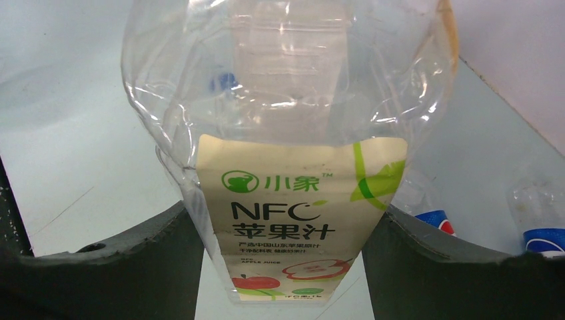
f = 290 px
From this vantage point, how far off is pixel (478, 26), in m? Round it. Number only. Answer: 0.51
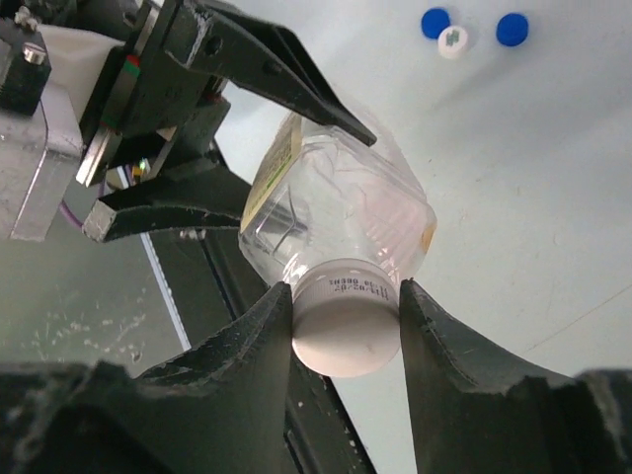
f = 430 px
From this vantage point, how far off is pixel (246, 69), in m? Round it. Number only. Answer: 0.18
